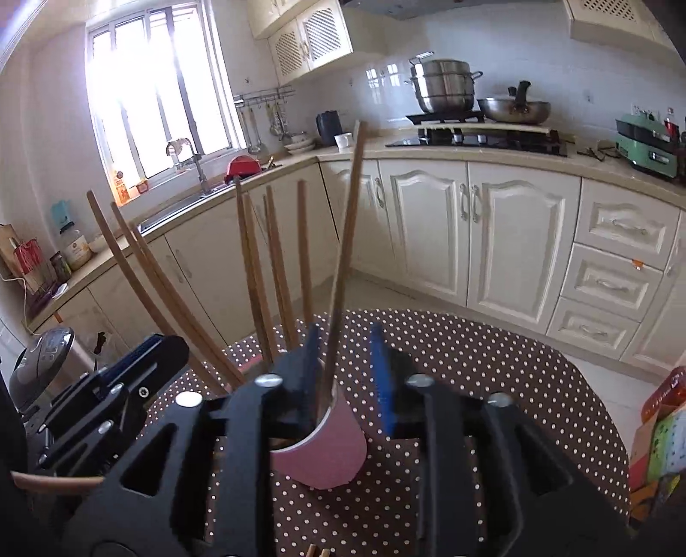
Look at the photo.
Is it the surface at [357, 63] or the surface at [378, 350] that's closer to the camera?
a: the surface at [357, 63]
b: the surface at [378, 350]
b
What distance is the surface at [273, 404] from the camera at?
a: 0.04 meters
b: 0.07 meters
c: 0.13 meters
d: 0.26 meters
b
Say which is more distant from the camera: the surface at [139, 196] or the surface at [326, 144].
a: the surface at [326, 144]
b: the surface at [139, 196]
a
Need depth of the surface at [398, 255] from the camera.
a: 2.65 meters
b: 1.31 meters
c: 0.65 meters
b
